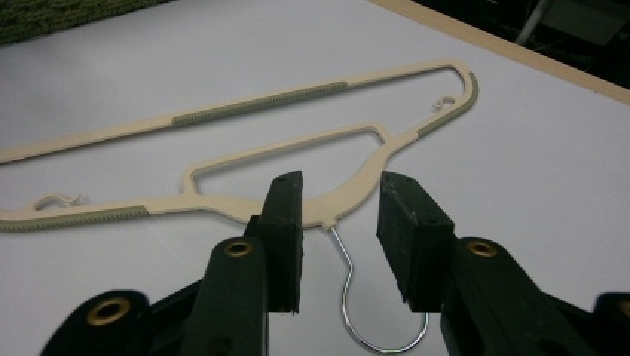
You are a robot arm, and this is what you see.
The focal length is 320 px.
Operator: What's the depth to the spot at pixel x=89, y=123 in mm?
Robot: roughly 245 mm
Operator: Judging from the image, how far is the spot at pixel x=422, y=285 from the spot at pixel x=608, y=22 in mm?
Robot: roughly 1602 mm
Operator: The spot at pixel x=89, y=123 to the spot at pixel x=324, y=224, how far in mm?
Robot: roughly 196 mm
Operator: Which is the more faraway one, the spot at pixel x=608, y=22 or the spot at pixel x=324, y=224?
Robot: the spot at pixel x=608, y=22
Operator: Tell me the distance from the viewpoint to the spot at pixel x=45, y=251. Measure in mm.
Robot: roughly 181 mm
Operator: Tell me the distance from the viewpoint to the spot at pixel x=43, y=113. Measure in mm.
Robot: roughly 248 mm
